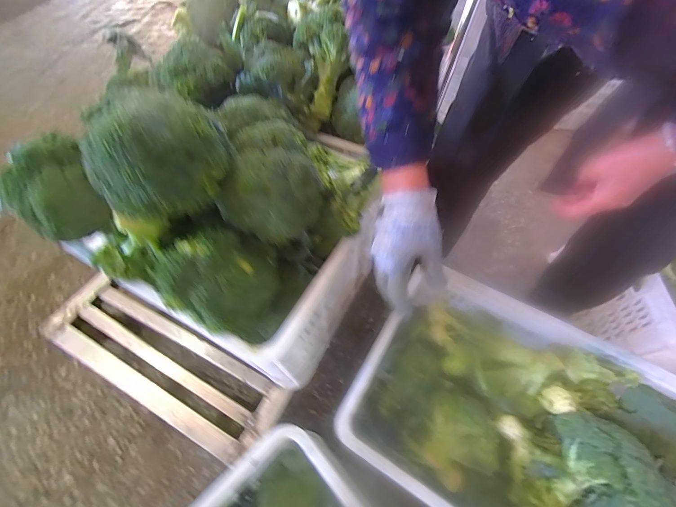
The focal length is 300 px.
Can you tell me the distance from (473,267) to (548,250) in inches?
8.44

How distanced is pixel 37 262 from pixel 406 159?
1.29 meters

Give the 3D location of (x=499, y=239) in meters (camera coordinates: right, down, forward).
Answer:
(0.538, -0.047, 1.002)

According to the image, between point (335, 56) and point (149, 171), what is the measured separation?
0.38 m

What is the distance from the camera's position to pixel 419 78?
0.30 m

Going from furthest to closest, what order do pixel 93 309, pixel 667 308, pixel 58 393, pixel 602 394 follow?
1. pixel 58 393
2. pixel 93 309
3. pixel 667 308
4. pixel 602 394

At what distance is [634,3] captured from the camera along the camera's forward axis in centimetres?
15.2

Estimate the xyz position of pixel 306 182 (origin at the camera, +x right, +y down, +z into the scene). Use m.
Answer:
(-0.038, -0.086, 0.363)

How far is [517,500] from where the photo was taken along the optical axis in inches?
20.21

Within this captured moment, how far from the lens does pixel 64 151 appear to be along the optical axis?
387mm

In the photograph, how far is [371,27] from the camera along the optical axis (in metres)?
0.29

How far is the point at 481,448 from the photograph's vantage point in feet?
1.69

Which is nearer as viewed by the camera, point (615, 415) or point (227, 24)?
point (615, 415)

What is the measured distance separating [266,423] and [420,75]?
1.967 feet

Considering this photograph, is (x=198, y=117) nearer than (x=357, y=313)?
Yes

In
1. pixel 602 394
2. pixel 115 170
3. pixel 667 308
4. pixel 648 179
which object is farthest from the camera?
pixel 667 308

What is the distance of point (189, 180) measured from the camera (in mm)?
308

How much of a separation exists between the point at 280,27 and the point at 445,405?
28.99 inches

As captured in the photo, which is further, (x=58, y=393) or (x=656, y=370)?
(x=58, y=393)

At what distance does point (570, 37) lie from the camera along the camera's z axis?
196 mm

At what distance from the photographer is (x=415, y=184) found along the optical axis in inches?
13.02

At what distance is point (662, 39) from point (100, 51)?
2.85m

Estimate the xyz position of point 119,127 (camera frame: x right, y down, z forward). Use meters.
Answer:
(-0.197, -0.114, 0.271)
